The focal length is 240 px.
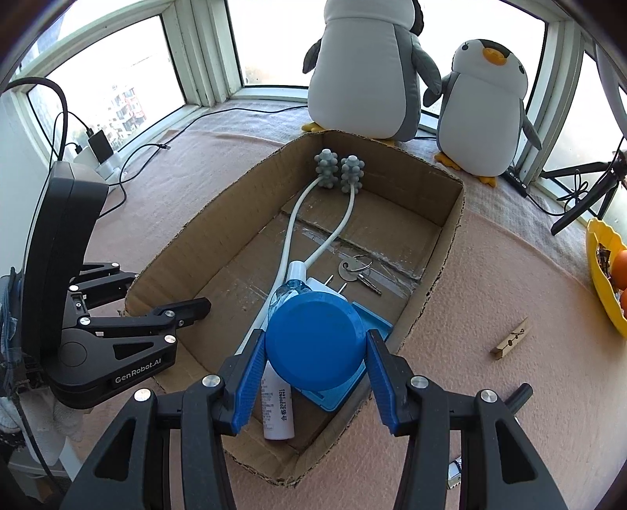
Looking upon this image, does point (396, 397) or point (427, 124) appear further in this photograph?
point (427, 124)

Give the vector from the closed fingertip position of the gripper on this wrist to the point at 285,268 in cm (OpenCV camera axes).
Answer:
(-2.5, -4.0, 6.7)

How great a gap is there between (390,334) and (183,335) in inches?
6.71

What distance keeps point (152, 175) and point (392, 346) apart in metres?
0.439

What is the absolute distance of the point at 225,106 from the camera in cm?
45.9

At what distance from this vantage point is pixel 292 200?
0.250 metres

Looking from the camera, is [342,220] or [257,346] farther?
[342,220]

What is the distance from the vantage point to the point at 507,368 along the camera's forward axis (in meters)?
0.153

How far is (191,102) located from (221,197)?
0.531m

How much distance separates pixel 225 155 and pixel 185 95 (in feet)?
1.166

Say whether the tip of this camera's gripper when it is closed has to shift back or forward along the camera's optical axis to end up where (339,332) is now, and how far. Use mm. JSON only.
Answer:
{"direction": "back", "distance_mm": 19}

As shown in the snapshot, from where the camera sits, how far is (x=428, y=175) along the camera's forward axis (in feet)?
0.638

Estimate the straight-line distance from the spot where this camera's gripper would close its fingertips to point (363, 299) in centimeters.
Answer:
7.5

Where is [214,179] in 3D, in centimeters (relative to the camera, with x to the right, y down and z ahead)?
(-13.7, -12.8, 29.5)

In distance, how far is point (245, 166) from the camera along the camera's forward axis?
0.304 metres

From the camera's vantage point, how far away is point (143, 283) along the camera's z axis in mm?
150

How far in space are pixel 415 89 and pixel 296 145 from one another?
201 millimetres

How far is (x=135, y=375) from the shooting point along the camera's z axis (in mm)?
93

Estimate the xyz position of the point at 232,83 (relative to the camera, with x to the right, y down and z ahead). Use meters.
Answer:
(-0.207, -0.477, 0.446)

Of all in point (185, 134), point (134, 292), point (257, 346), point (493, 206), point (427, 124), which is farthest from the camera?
point (185, 134)

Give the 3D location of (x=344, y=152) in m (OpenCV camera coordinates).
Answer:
(0.031, -0.127, 0.234)

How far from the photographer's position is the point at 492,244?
219mm

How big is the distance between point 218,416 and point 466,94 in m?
0.374

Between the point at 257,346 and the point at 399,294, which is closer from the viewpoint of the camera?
the point at 257,346

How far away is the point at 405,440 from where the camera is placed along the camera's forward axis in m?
0.138

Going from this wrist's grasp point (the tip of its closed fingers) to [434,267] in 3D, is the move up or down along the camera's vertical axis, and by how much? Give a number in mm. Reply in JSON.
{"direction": "up", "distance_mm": 41}

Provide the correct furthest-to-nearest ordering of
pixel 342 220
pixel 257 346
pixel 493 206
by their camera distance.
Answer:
pixel 493 206 → pixel 342 220 → pixel 257 346
